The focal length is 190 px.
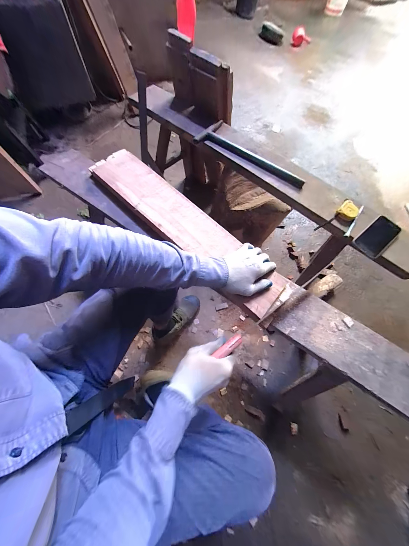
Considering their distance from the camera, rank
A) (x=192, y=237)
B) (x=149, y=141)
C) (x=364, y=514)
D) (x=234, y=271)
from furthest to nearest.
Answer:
1. (x=149, y=141)
2. (x=364, y=514)
3. (x=192, y=237)
4. (x=234, y=271)

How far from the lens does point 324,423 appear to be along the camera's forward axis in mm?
817

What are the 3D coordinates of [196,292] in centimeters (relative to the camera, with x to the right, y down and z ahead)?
(-4.1, 9.0, 93.9)

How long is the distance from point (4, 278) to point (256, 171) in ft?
2.337

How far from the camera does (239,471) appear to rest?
1.188 ft

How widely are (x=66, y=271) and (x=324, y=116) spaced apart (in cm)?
261.0

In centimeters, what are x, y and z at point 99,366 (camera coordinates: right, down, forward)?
(-23.9, 20.9, 43.4)

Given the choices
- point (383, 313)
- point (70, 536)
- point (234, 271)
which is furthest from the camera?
point (383, 313)

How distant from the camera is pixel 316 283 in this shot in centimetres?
101.0

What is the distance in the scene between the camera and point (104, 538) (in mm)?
206

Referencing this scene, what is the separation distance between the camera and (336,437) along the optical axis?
0.780 metres

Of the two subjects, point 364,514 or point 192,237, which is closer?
point 192,237

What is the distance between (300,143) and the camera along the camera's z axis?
1.526 meters

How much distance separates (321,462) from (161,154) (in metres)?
1.473

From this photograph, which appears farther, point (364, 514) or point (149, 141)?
point (149, 141)

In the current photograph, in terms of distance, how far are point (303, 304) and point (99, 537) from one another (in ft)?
1.609

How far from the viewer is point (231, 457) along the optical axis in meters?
0.380

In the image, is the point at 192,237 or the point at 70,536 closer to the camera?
the point at 70,536

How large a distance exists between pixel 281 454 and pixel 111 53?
231.4 centimetres

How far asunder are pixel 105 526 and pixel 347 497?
3.006ft

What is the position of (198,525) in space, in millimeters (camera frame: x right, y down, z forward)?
(-10, 423, 334)

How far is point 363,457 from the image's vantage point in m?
0.725

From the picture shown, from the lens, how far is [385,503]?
726mm
